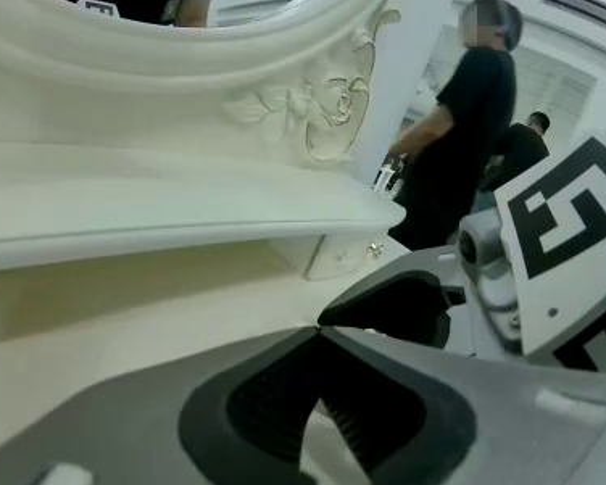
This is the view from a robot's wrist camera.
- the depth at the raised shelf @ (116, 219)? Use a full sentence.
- Along the camera's viewing axis, the raised shelf @ (116, 219) is 3.9 inches out.
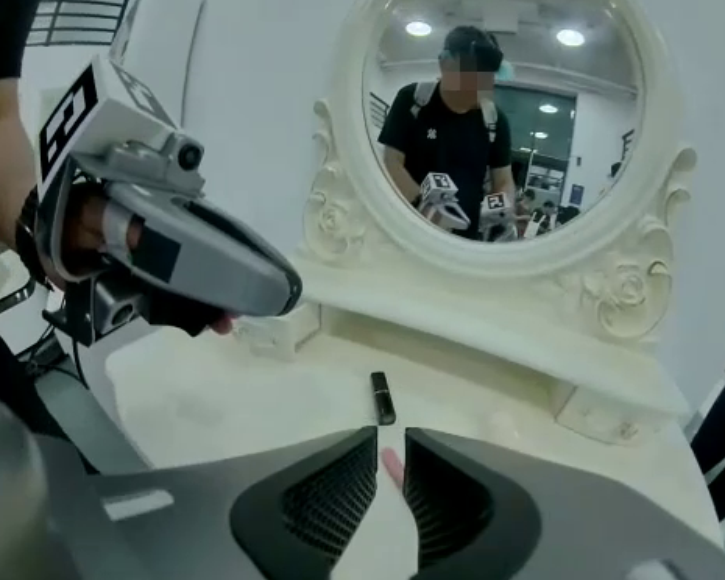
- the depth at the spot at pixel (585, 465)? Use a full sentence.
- Along the camera's viewing axis, the spot at pixel (585, 465) is 6.2 inches out.
